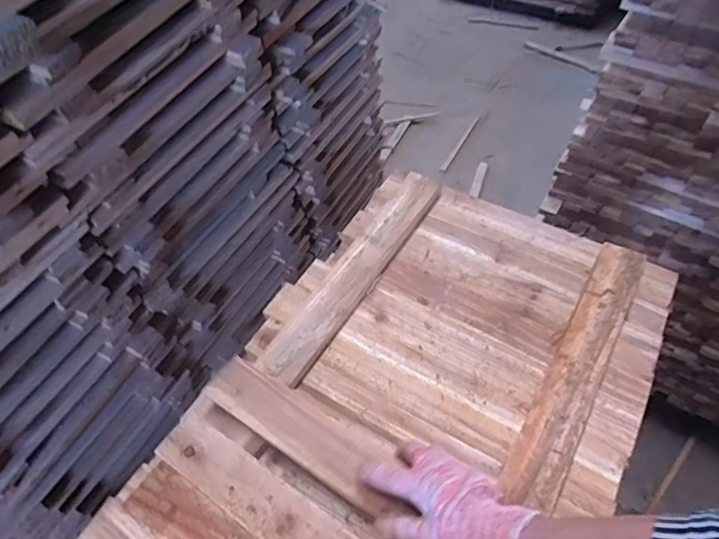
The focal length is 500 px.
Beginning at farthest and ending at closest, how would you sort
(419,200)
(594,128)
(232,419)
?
(594,128) > (419,200) > (232,419)

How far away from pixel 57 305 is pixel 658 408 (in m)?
1.78

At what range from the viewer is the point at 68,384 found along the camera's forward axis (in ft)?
3.09

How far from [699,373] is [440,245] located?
1.05m

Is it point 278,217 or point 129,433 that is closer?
point 129,433

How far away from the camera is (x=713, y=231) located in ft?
3.66

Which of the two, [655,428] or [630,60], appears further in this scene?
[655,428]

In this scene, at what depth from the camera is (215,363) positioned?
1.38 metres

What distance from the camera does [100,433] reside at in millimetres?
1065

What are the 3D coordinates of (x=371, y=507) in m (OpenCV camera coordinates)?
(0.013, 0.258, 0.539)

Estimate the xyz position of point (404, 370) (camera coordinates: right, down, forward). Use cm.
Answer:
(6.1, 13.7, 67.7)

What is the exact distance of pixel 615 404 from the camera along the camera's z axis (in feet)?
2.10

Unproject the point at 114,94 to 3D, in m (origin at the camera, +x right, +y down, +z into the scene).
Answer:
(-0.377, -0.269, 0.765)

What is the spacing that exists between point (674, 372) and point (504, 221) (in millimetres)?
996

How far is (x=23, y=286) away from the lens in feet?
2.50

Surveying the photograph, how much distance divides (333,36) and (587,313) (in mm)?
976

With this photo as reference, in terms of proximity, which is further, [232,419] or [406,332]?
[406,332]

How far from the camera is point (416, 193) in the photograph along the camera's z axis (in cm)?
85.1

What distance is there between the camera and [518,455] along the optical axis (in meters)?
0.59

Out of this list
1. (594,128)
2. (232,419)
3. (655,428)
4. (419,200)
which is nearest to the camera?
(232,419)

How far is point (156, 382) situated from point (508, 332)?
83.3cm

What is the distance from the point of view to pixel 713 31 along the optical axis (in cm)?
93.3

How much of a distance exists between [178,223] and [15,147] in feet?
1.21
